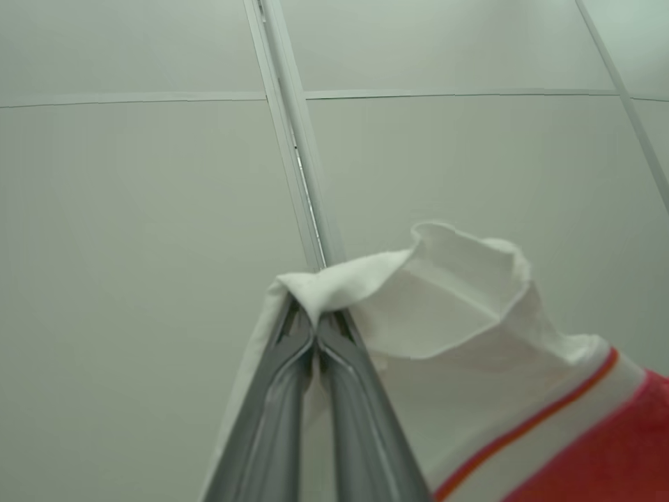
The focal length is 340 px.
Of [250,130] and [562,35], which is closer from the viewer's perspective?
[250,130]

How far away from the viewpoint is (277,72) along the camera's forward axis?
2.268ft

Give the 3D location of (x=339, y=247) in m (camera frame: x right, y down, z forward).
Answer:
(0.008, -0.007, 0.630)

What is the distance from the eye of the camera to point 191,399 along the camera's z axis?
486mm

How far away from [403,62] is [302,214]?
0.458m

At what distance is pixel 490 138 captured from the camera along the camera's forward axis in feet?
2.696

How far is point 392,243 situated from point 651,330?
0.697 meters

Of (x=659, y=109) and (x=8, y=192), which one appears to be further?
(x=659, y=109)

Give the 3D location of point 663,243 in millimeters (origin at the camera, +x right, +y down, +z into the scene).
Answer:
(901, -20, 935)

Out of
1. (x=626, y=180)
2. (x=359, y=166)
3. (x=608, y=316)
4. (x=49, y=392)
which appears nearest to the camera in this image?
(x=49, y=392)

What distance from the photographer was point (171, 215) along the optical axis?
1.802 feet

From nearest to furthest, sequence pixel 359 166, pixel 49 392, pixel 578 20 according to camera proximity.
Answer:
pixel 49 392 → pixel 359 166 → pixel 578 20

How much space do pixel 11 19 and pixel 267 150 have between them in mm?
487

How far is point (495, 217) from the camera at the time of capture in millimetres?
763

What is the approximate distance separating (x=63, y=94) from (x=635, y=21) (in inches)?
58.01

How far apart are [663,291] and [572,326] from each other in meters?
0.379

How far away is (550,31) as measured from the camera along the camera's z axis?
1010 millimetres

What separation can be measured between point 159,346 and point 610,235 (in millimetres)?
1047

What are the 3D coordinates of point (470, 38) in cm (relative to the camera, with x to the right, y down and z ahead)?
(34.4, -53.9, 88.9)

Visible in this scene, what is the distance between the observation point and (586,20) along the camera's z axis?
1.070 meters

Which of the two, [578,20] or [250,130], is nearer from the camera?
[250,130]

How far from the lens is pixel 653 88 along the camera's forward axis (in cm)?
98.9

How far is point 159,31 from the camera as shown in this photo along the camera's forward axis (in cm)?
63.3
